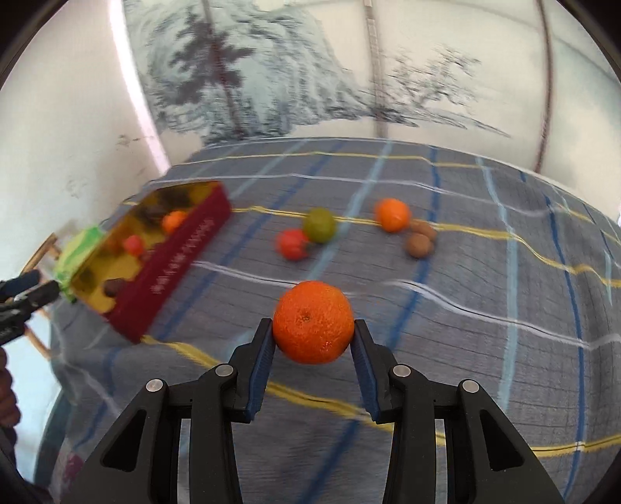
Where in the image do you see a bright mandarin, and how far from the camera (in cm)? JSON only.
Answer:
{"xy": [313, 322], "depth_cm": 10.3}

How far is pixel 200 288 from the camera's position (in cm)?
23.3

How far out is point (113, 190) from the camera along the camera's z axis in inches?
31.07

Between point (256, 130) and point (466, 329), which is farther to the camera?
point (256, 130)

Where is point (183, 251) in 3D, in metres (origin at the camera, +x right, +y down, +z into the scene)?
(-0.147, -0.014, 0.246)

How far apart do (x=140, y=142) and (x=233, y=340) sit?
1227 millimetres

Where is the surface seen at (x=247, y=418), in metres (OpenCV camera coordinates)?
(-0.021, 0.051, 0.064)

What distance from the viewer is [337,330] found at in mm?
103

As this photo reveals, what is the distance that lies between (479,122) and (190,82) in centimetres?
96.4

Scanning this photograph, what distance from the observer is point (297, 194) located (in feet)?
1.12

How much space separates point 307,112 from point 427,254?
63.1 centimetres

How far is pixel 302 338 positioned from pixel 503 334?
6.82 inches

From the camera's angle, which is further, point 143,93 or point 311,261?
point 143,93

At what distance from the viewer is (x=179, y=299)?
226 millimetres

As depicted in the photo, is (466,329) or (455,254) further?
(455,254)

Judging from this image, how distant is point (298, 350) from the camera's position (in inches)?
4.01

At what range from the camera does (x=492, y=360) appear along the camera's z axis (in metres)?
0.14

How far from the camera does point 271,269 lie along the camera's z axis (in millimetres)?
239
